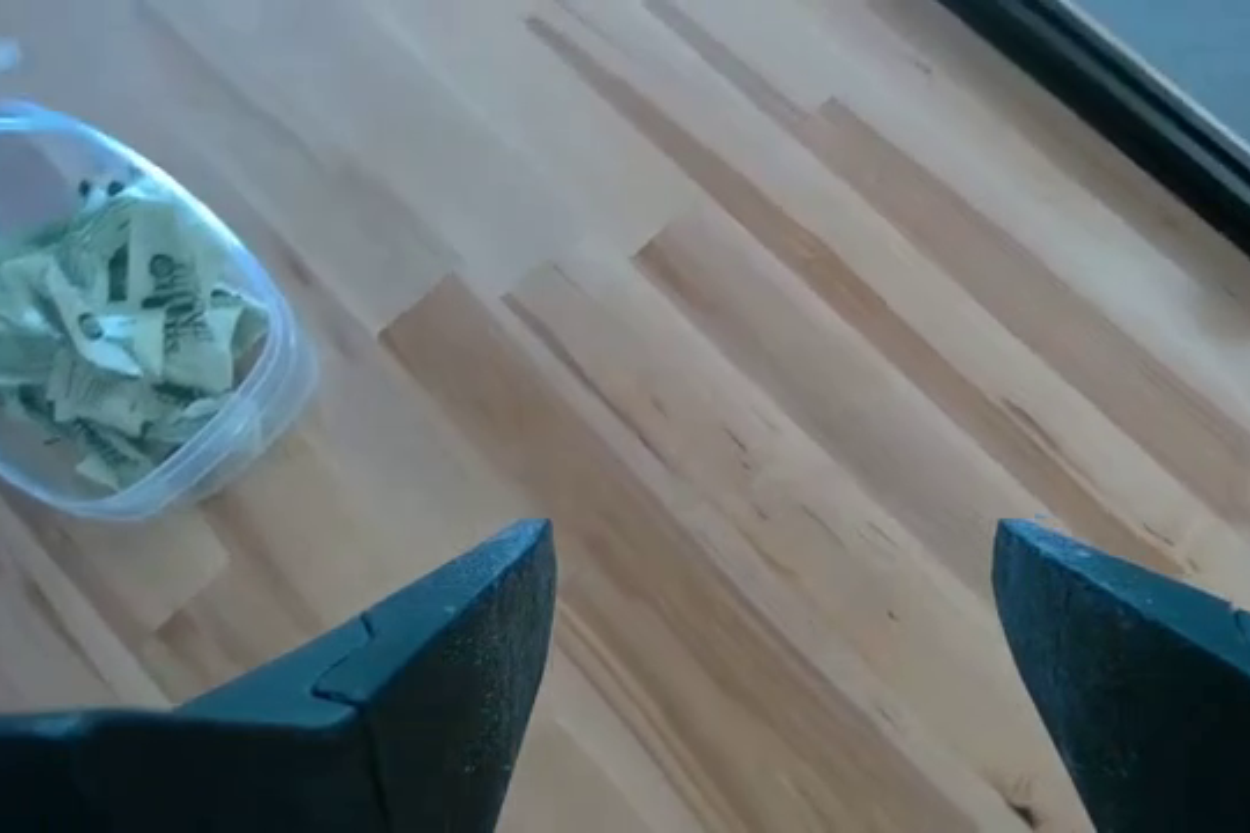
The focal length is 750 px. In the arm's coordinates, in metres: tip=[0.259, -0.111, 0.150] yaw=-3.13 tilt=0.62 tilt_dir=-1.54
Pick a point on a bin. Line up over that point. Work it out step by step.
Bin: pixel (109, 348)
Spot straight below the gripper: (751, 591)
Error right in the image ≈ -0.204 m
Error up in the image ≈ 0.070 m
Image right, in the arm's axes = (cos(yaw), sin(yaw)) = (cos(-3.13), sin(-3.13)) = (-1.000, -0.012)
Image up, in the arm's axes = (-sin(yaw), cos(yaw)) = (0.012, -1.000)
Move = error right * image right + error up * image up = -0.204 * (-1.000, -0.012) + 0.070 * (0.012, -1.000) = (0.205, -0.068) m
New position = tip + move = (0.259, -0.111) + (0.205, -0.068) = (0.464, -0.179) m
Distance to move = sqrt(0.205^2 + (-0.068)^2) = 0.216 m
Lined up before the move (within 0.02 m)? 0.216 >= 0.02, so no
